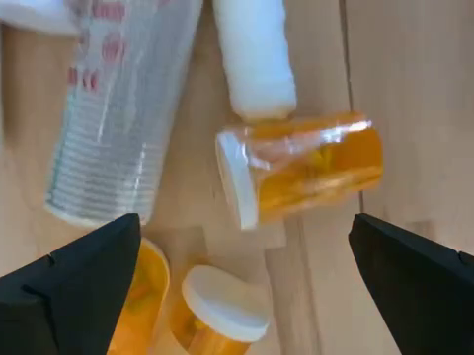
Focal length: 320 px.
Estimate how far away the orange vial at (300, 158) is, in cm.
14.1
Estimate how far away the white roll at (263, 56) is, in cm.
14.5
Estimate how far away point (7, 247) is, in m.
0.176
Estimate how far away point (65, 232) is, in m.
0.177
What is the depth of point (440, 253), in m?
0.075
